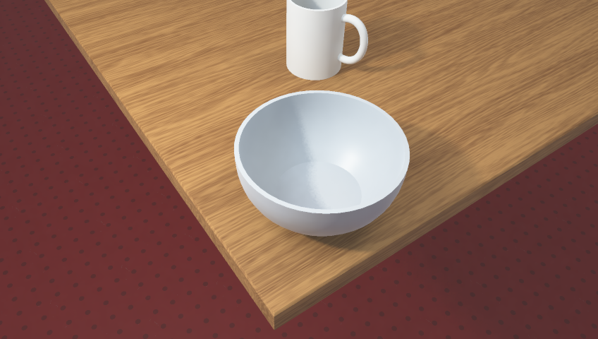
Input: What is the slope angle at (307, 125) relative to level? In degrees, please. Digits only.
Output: 66
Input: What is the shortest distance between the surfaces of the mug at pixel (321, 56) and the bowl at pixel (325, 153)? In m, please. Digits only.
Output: 0.118
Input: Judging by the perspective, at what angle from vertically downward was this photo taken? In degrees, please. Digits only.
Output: 43
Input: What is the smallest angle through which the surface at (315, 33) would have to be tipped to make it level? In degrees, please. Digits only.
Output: 90
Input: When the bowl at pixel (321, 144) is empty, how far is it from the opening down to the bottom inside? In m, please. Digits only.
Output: 0.070
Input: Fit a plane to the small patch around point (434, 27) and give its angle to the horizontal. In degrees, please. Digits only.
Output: 0
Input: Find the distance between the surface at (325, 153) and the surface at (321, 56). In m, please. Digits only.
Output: 0.152
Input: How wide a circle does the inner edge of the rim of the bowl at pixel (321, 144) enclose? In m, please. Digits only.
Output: 0.156
